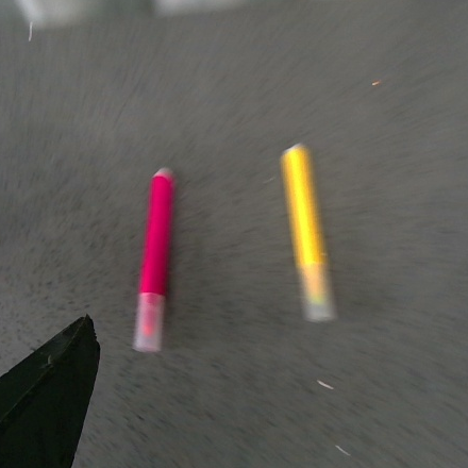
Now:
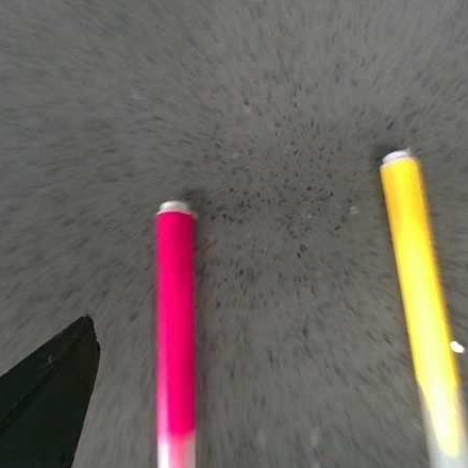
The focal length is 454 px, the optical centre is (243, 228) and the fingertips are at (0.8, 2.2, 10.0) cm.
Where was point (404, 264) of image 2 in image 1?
[294, 210]
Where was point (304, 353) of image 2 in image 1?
[233, 256]
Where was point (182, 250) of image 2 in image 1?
[165, 199]
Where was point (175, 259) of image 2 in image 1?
[160, 204]
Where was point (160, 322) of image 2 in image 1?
[148, 239]
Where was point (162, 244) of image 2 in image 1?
[153, 196]
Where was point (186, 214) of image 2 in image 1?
[169, 178]
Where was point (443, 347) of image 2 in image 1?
[314, 249]
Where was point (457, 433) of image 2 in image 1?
[321, 291]
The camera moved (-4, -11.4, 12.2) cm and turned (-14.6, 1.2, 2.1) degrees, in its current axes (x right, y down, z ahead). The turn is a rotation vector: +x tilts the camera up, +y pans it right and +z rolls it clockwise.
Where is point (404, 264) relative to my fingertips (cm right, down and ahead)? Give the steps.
Same point in image 1: (294, 210)
Lens distortion: small
Without the rotation = (294, 210) rotated by (14.6, -1.2, -2.1) degrees = (283, 89)
Parallax in y = 89 - 264 = -175 px
Pixels from centre = 89 - 228 = -139 px
Depth = (focal length · move down - pixels from centre · move ahead) / parallax = (454 · (-11.4) - (-139) · 12.2) / (-175) = (-5175.6 - (-1695.8)) / (-175) = -3479.8 / (-175) = 19.9 cm
Right of the camera = (x - centre x) · depth / focal length = (404 - 243) · 19.9 / 454 = 7.1 cm
Down from the camera = (y - centre y) · depth / focal length = (264 - 228) · 19.9 / 454 = 1.6 cm
Offset = (right, down, depth) - fingertips = (7.1, 1.6, 19.9) - (0.8, 2.2, 10.0) = (6.3, -0.6, 9.9) cm
Between the fingers? no
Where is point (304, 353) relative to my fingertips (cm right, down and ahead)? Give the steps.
Same point in image 1: (233, 256)
Lens distortion: small
Without the rotation = (233, 256) rotated by (14.6, -1.2, -2.1) degrees = (222, 140)
Parallax in y = 140 - 353 = -213 px
Pixels from centre = 140 - 228 = -88 px
Depth = (focal length · move down - pixels from centre · move ahead) / parallax = (454 · (-11.4) - (-88) · 12.2) / (-213) = (-5175.6 - (-1073.6)) / (-213) = -4102 / (-213) = 19.3 cm
Right of the camera = (x - centre x) · depth / focal length = (304 - 243) · 19.3 / 454 = 2.6 cm
Down from the camera = (y - centre y) · depth / focal length = (353 - 228) · 19.3 / 454 = 5.3 cm
Offset = (right, down, depth) - fingertips = (2.6, 5.3, 19.3) - (0.8, 2.2, 10.0) = (1.8, 3.1, 9.3) cm
Between the fingers? no
